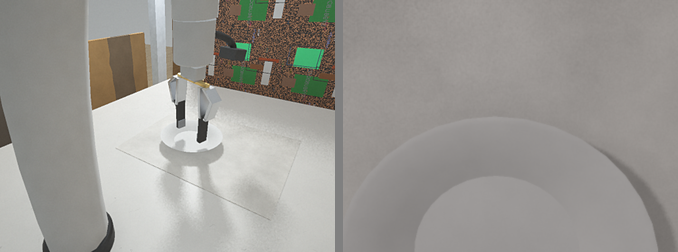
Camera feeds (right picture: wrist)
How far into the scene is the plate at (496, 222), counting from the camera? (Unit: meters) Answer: Around 0.184 m.
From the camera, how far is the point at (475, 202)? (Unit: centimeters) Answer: It's 18.2 cm away.
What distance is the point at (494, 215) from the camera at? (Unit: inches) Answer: That's 7.2 in.
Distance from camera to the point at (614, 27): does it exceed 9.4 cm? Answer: yes
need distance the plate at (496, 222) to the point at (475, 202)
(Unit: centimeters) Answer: ~1.4 cm
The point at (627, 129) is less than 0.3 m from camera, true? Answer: yes
